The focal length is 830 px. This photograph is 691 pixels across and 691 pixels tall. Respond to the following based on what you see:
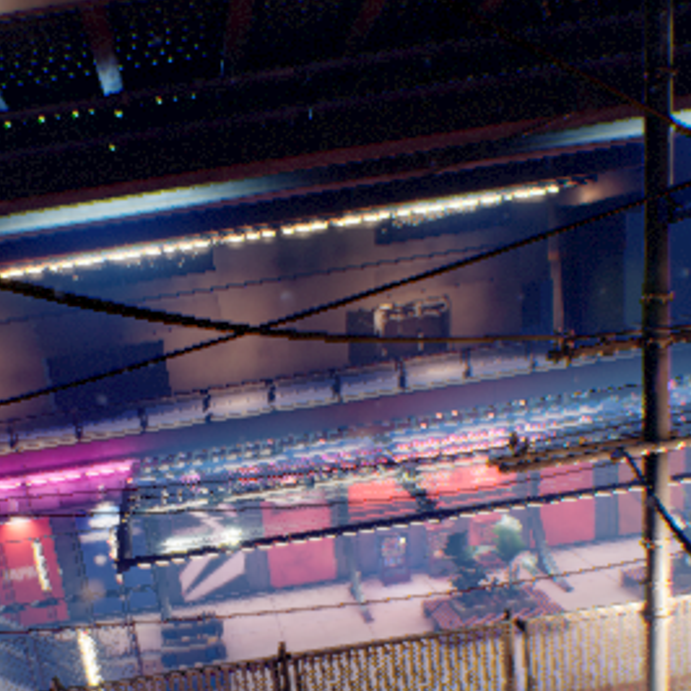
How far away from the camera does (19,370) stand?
49.1 meters

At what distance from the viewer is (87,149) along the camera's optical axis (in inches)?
509

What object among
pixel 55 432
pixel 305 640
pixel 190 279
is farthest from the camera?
pixel 190 279

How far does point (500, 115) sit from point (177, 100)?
5.00 meters

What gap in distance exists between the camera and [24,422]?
4766cm

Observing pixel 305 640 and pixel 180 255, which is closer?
pixel 305 640

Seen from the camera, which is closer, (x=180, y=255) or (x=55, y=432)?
(x=55, y=432)

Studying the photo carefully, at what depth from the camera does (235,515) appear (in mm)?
31389

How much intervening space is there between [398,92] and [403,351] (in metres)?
42.6

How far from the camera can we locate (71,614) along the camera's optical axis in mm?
30415

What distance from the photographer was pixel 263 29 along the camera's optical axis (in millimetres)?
12988

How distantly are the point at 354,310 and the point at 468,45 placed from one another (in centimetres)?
3923

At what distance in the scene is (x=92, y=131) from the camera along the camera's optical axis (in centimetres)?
1328

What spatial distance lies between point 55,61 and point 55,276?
132 feet

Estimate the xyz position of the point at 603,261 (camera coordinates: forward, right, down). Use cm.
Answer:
(4351, 1171, -339)

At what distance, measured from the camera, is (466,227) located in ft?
180

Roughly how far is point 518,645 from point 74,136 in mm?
20257

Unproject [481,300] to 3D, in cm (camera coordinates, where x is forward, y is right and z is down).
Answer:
(5467, 787, -221)

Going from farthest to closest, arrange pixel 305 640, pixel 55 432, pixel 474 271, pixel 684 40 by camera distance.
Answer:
pixel 474 271, pixel 55 432, pixel 305 640, pixel 684 40

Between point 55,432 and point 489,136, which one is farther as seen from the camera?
point 55,432

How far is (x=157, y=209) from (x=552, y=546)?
2265cm

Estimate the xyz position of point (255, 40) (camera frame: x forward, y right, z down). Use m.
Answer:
(13.32, -1.44, -4.28)

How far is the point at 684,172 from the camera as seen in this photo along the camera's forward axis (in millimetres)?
32364
